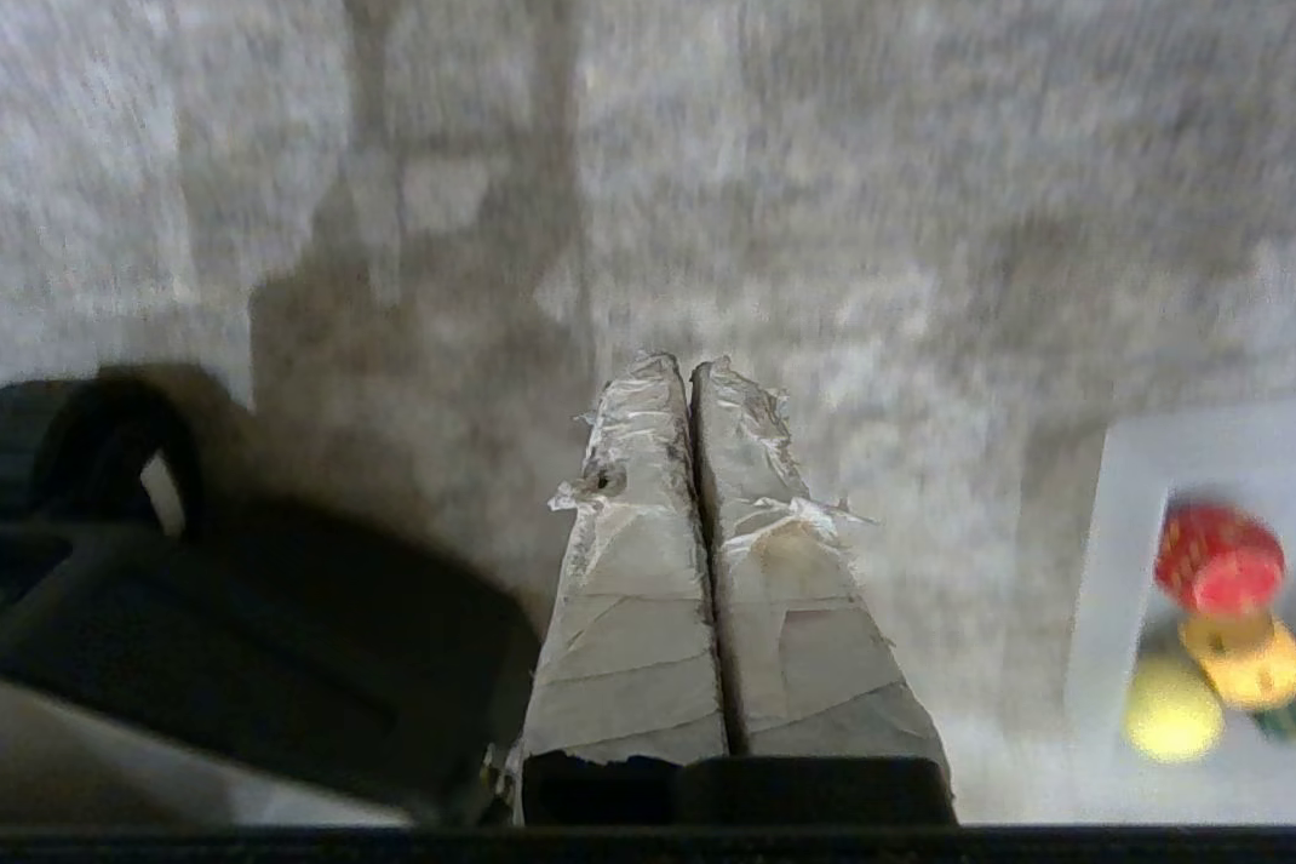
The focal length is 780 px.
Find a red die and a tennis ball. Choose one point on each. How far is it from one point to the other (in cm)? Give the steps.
Red die: at (1220, 558), depth ~ 45.3 cm
Tennis ball: at (1169, 715), depth ~ 49.3 cm
Gap in the image plane ~ 10.6 cm
Depth gap = 49.3 - 45.3 = 4.0 cm
Distance = sqrt(gap in the image plane**2 + depth gap**2) = sqrt(10.6**2 + 4.0**2) = 11.3 cm
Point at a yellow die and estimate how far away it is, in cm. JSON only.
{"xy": [1246, 658], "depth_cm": 47.4}
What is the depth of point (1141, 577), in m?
0.421
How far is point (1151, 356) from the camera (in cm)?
43.1
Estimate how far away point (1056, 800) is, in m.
0.626
